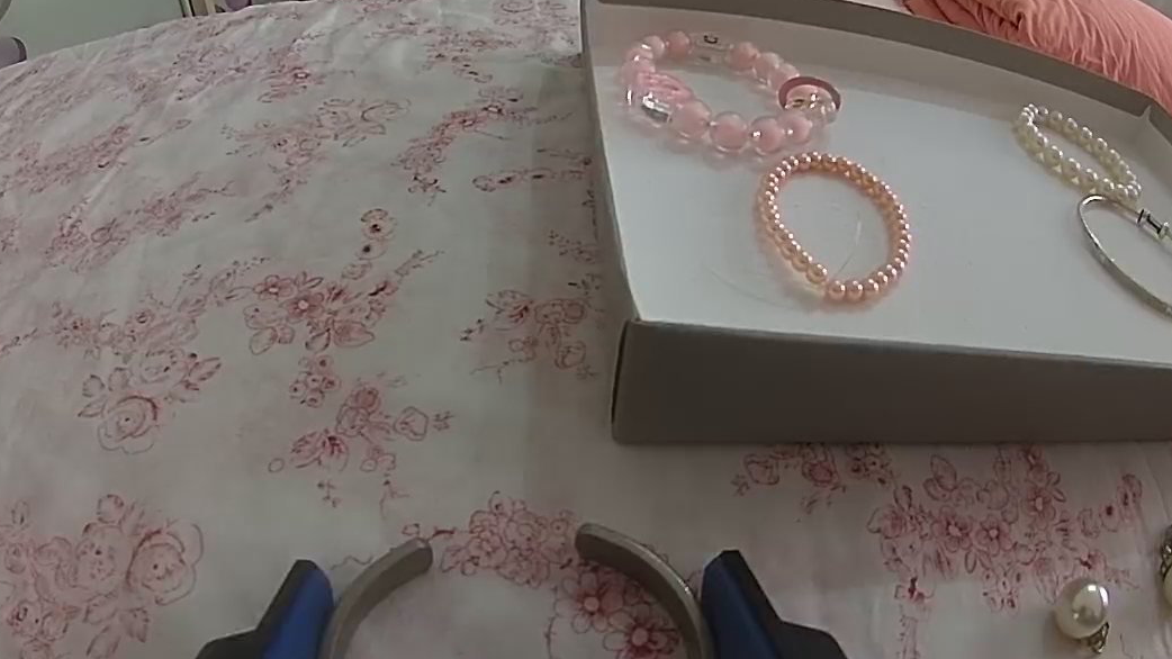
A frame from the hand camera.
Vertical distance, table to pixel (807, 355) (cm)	3
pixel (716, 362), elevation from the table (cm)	3
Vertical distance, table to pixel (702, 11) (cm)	2
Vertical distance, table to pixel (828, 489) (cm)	0
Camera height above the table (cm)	12
